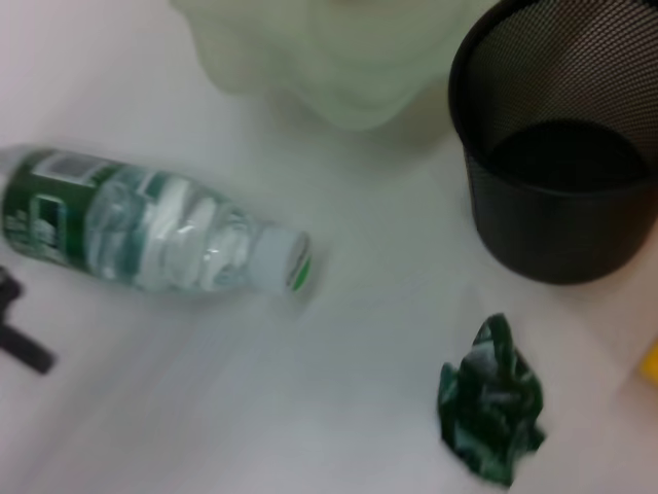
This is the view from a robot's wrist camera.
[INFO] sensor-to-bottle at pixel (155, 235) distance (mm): 280
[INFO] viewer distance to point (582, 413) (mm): 260
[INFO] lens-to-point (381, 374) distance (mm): 287
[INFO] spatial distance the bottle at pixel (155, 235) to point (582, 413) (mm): 198
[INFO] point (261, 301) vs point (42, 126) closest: point (261, 301)
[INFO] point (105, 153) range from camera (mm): 372
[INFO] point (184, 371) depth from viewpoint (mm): 312
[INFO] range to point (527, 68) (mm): 259
